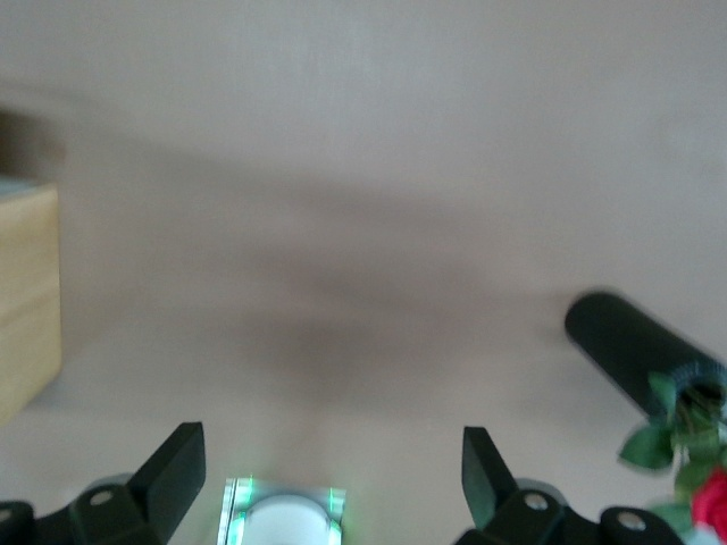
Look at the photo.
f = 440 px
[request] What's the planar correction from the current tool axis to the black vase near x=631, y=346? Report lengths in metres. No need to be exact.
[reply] 0.31 metres to the right and 0.06 metres down
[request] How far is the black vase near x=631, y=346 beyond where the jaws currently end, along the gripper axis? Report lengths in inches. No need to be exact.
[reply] 13 inches
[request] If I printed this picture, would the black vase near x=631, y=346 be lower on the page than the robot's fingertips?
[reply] no
